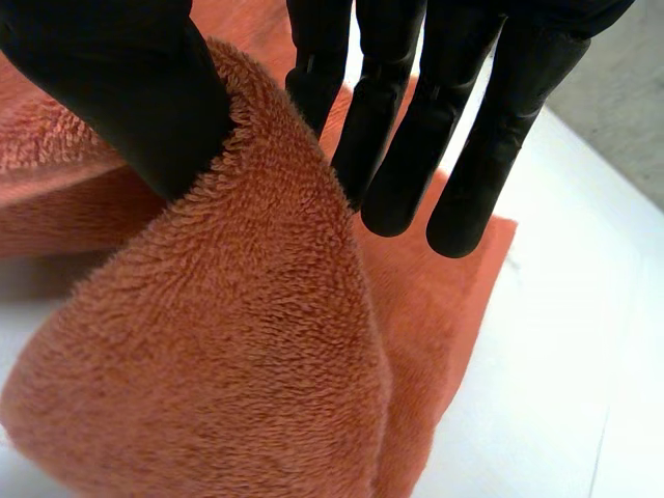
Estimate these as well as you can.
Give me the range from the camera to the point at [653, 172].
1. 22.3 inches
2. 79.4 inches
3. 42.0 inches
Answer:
1.
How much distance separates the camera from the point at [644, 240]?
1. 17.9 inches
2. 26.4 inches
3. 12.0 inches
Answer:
1.
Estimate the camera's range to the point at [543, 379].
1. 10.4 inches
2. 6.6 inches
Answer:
1.
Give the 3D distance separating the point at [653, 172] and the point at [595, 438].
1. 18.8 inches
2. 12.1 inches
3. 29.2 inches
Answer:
1.
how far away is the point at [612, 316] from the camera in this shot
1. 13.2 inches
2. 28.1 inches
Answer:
1.
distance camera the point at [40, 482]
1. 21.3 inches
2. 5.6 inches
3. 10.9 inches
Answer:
2.
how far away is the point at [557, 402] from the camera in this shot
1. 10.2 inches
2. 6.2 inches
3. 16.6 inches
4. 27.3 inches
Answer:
1.
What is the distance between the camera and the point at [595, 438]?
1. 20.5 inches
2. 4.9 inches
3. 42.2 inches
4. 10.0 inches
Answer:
4.
